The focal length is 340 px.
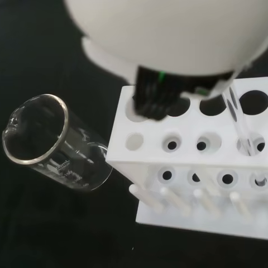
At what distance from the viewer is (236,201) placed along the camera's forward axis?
0.24 metres

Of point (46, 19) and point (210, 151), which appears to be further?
point (46, 19)

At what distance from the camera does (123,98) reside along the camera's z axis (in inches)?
11.57

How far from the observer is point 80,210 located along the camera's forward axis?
36.7 cm

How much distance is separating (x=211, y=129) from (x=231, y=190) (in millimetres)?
85

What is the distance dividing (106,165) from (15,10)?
37.5 centimetres

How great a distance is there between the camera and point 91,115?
419 mm

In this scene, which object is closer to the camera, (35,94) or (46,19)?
(35,94)

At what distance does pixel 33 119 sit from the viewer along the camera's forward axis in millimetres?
337

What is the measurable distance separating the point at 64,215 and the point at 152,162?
162mm

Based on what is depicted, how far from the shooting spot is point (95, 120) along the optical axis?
0.41 m

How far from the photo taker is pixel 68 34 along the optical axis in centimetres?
50.6

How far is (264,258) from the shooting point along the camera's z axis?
0.28 m

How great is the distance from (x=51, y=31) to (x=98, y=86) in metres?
0.15

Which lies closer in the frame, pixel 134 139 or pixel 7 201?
pixel 134 139

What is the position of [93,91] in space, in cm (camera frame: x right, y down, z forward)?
(-5.1, -5.4, 43.6)

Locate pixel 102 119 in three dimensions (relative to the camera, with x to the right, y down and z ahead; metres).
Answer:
(-0.038, -0.017, 0.410)
